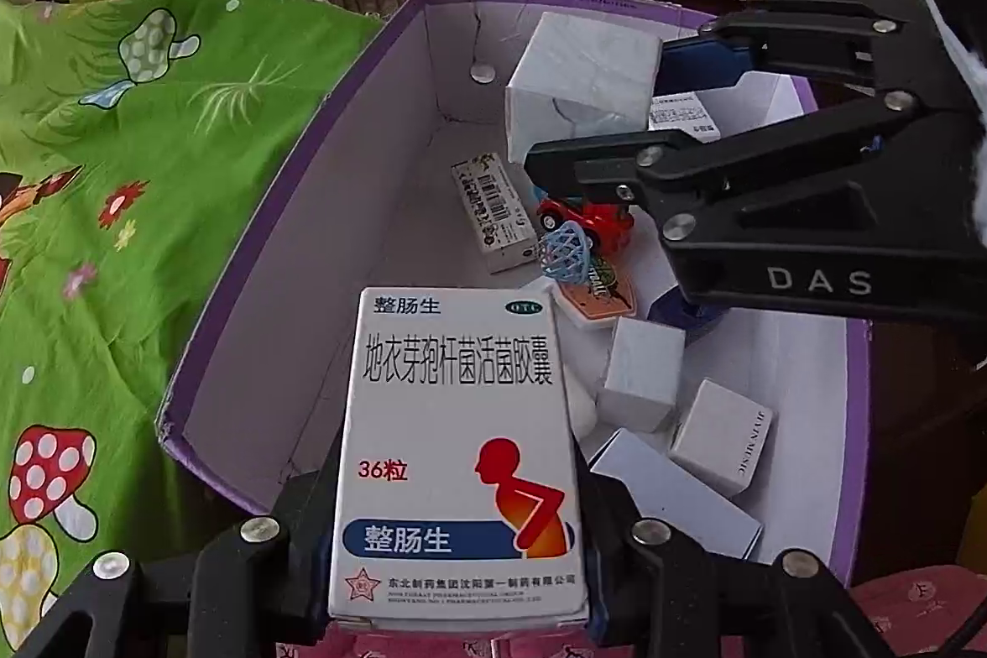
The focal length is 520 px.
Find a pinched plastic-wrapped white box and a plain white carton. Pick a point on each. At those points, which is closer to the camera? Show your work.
Pinched plastic-wrapped white box: at (458, 529), depth: about 7.5 cm
Plain white carton: at (584, 78), depth: about 12.8 cm
Comparison: 7.5 < 12.8
Closer: pinched plastic-wrapped white box
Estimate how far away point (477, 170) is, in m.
0.318
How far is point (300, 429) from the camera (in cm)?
26.2
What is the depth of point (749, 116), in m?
0.283
